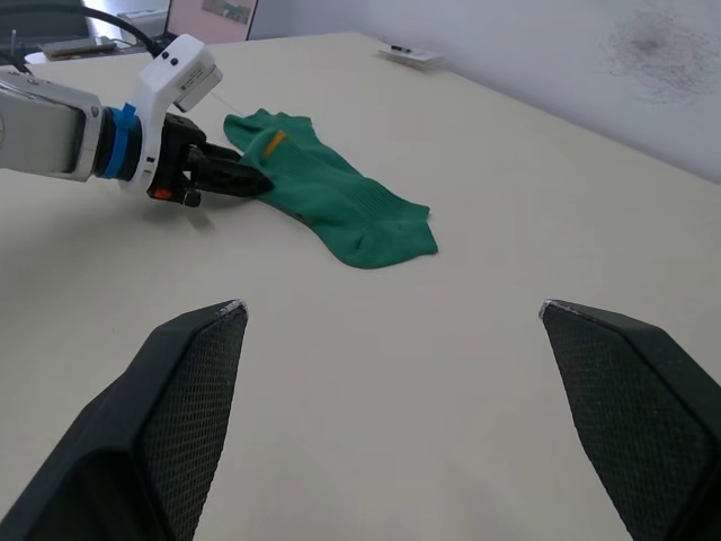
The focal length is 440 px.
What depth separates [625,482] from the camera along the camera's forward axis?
72 mm

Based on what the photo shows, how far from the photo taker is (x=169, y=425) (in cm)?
6.3

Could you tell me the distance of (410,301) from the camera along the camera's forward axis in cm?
33.1

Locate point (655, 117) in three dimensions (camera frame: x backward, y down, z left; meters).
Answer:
(-0.630, -0.216, -0.425)

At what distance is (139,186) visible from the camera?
0.32 metres

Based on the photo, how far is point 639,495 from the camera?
6.9 cm

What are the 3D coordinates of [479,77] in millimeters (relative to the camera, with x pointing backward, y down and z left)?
(-791, -343, -214)

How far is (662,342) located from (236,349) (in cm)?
8.1

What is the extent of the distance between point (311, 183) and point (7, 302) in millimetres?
245

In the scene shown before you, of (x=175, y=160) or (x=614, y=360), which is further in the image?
(x=175, y=160)

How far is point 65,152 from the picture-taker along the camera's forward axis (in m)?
0.28

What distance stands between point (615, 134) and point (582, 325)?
72.1 centimetres

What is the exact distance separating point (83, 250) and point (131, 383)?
31.6 centimetres

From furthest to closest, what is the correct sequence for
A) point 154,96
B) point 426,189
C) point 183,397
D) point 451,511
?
point 426,189 > point 154,96 > point 451,511 > point 183,397

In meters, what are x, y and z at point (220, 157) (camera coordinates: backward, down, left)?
(-0.378, -0.094, 0.121)

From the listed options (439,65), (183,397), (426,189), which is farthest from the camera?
(439,65)

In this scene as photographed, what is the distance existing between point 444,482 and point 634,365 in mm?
176

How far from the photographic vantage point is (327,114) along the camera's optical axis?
562 mm

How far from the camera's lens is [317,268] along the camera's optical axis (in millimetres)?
347

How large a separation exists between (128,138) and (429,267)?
0.802 ft

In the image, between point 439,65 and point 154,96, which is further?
point 439,65

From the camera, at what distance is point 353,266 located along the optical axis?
35.3cm

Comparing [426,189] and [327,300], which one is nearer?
[327,300]
